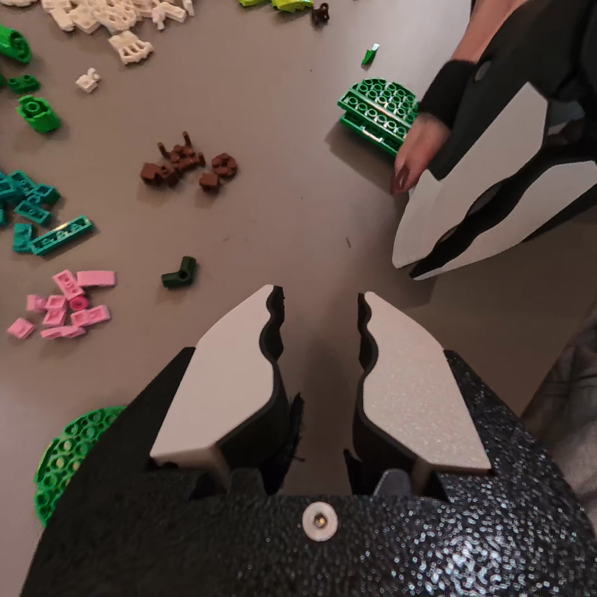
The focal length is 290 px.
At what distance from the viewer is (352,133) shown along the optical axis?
22.5cm

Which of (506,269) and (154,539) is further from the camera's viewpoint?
(506,269)

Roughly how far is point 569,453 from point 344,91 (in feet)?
1.007

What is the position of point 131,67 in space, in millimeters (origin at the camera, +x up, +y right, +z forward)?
(155, -111, 219)

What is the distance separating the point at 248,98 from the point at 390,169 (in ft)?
0.371

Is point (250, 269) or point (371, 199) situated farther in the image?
point (371, 199)

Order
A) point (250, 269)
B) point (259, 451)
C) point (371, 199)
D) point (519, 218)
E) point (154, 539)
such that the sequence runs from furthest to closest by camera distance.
point (371, 199) → point (250, 269) → point (519, 218) → point (259, 451) → point (154, 539)

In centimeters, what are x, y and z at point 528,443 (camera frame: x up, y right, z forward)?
(-3.3, 5.2, 6.1)

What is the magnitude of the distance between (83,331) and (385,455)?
0.170 metres

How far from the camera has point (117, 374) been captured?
16.5 cm

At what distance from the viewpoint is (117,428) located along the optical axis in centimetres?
6.9

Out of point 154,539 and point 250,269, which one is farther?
point 250,269

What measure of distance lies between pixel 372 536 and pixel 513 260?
23.2 cm

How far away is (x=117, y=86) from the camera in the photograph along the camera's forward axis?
0.701ft

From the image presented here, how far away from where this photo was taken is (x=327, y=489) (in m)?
0.158

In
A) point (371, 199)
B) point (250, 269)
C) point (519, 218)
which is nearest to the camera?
point (519, 218)

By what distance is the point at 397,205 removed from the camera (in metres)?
0.213

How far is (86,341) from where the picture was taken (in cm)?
16.8

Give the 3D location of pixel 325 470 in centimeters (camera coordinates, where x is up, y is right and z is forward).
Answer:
(-9.9, 1.7, 16.0)

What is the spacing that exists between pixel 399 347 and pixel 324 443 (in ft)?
0.335

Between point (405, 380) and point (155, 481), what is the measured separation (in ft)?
0.207

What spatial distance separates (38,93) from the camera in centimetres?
20.6

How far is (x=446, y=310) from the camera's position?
0.195 metres
